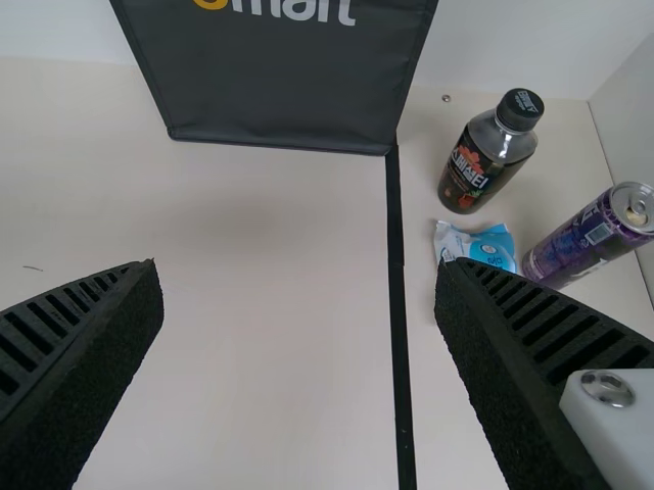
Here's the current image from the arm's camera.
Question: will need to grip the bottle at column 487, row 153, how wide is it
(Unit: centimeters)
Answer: 7.2 cm

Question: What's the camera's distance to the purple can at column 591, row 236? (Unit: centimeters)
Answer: 37.6 cm

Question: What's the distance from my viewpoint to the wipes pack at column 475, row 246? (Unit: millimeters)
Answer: 430 mm

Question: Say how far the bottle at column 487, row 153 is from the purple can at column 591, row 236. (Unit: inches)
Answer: 4.9 in

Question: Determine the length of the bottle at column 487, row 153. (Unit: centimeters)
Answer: 16.5 cm

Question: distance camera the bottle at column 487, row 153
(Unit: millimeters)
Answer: 409 mm

